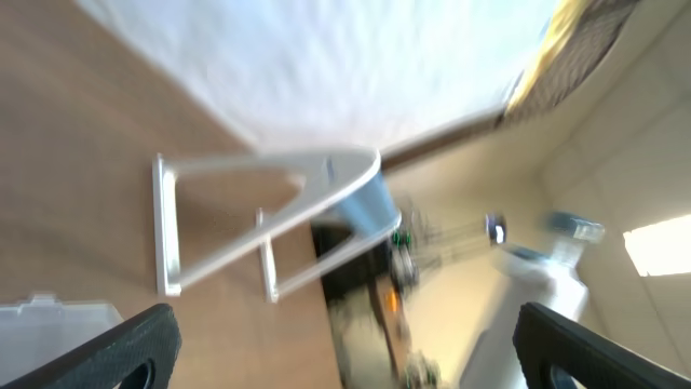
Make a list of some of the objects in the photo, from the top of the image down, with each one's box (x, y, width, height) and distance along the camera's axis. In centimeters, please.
1. white plastic sheet: [78, 0, 480, 150]; 62.9 cm
2. clear plastic container: [0, 294, 122, 92]; 26.2 cm

